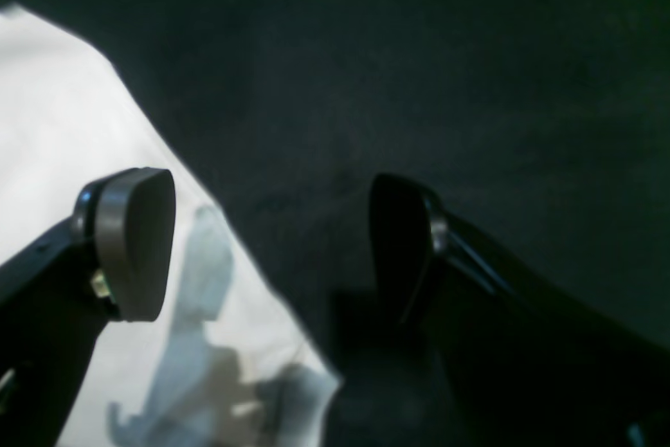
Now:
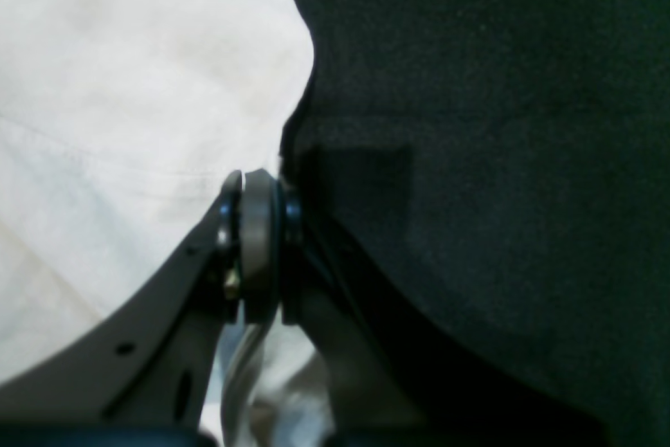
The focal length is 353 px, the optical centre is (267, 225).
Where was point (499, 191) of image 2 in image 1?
[297, 253]
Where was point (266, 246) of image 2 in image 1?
moved
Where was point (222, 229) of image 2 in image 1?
on the gripper
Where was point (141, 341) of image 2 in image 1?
on the gripper
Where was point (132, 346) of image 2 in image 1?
on the gripper
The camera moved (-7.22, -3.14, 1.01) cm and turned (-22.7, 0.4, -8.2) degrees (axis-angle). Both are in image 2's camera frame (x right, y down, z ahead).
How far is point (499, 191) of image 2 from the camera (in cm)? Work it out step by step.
Match in image 1: (297, 253)
Lens distortion: small
Without the rotation = (297, 253) rotated by (22.7, -0.4, 8.2) degrees = (302, 114)
Disparity in x = 302 − 499 = -197 px
Pixels from centre = 302 − 267 = 35 px
Depth = (focal length × move right − pixels from centre × move ahead) / disparity = (353 × (-7.22) − 35 × 1.01) / (-197) = (-2548.66 − 35.35) / (-197) = -2584.01 / (-197) = 13.1 cm
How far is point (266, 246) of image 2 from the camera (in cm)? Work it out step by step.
Match in image 1: it moved, so can't triangulate
Estimated depth ≈ 8.8 cm
